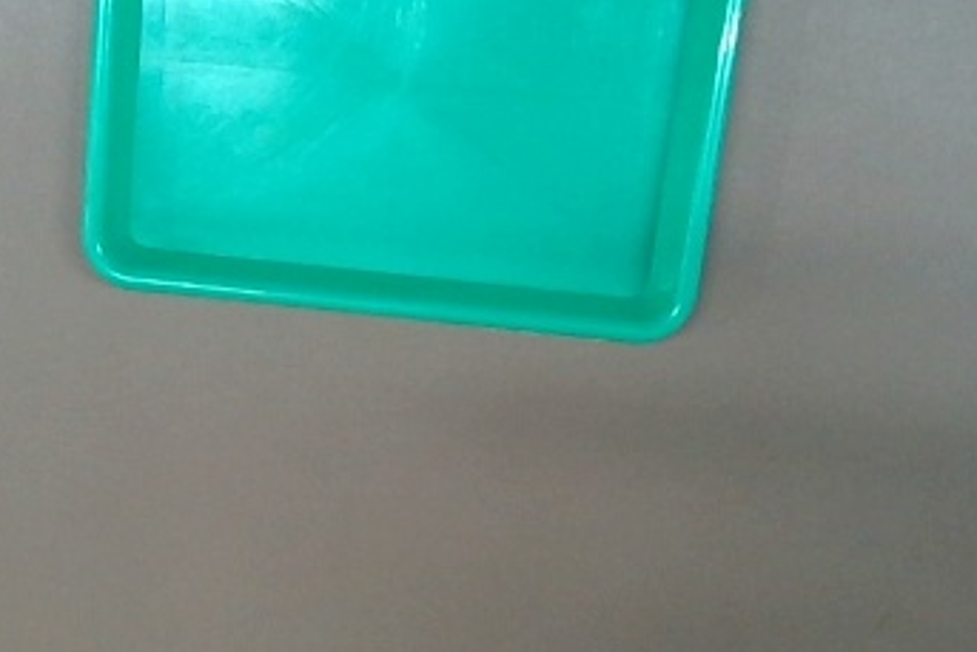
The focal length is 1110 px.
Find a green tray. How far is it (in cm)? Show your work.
Position in the image: (411, 69)
Endpoints: (92, 43), (727, 106)
Span in the image = √((727 - 92)² + (106 - 43)²) = 638 px
Actual span ≈ 34.0 cm
Depth = focal length × actual span / span in the image = 1110 × 34.0 / 638 = 59.2 cm
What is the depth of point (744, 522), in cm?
65.1
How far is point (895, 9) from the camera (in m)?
0.59
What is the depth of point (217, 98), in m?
0.61
